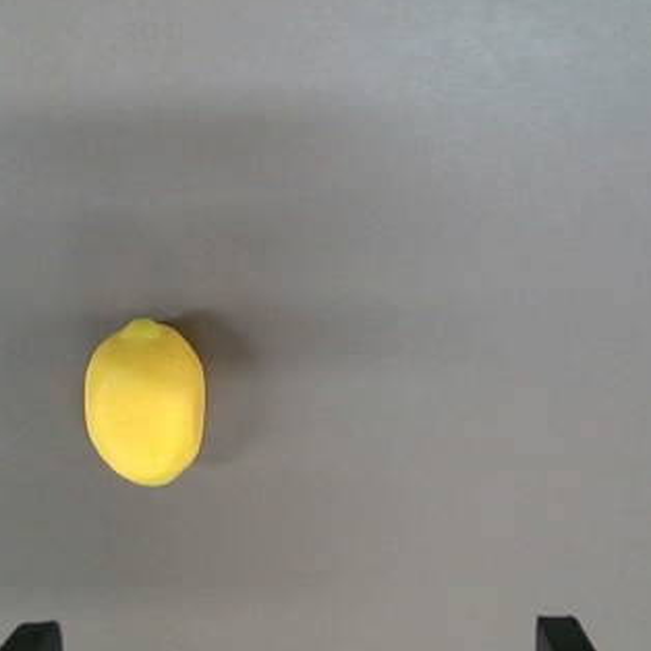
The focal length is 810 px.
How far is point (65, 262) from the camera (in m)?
0.436
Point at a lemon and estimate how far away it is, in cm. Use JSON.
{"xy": [144, 374], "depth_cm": 39.9}
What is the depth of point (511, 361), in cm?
45.2
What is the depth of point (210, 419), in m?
0.463
